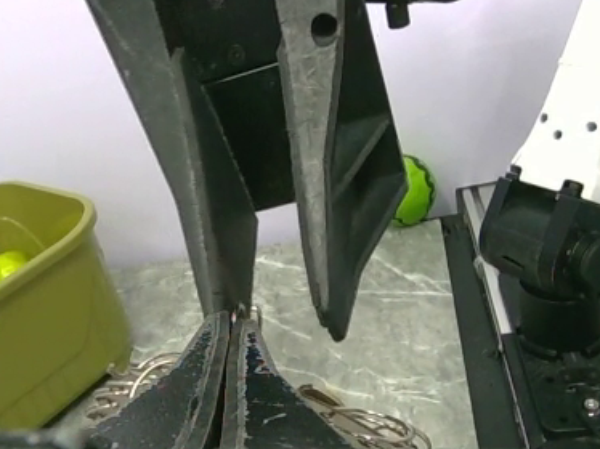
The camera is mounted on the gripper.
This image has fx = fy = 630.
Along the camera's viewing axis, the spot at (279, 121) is 0.20 meters out.
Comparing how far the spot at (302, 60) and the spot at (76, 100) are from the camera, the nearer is the spot at (302, 60).
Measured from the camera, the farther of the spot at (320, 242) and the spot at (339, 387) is the spot at (339, 387).
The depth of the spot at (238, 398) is 0.09 meters.
